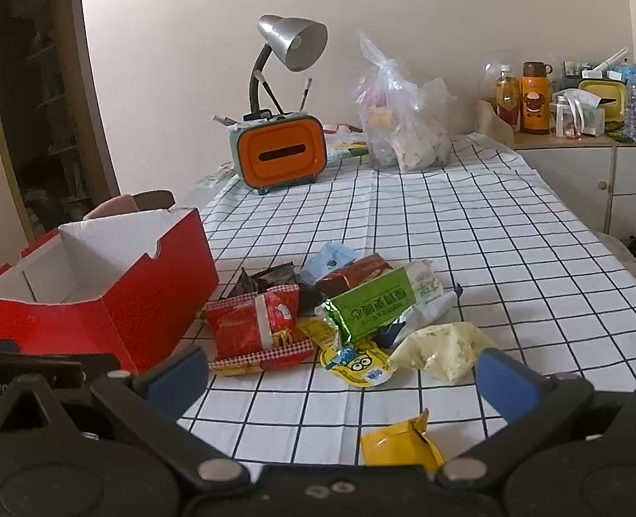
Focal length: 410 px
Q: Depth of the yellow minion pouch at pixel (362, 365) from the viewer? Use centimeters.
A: Depth: 34 centimeters.
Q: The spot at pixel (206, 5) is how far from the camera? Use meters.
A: Looks like 1.08 meters.
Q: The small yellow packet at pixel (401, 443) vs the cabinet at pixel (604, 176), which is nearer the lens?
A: I'd say the small yellow packet.
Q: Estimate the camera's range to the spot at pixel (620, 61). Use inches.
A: Close to 37 inches.
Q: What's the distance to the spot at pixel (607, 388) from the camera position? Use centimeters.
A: Approximately 26 centimeters.
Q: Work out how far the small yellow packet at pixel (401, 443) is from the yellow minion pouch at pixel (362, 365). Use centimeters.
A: 10 centimeters or so.
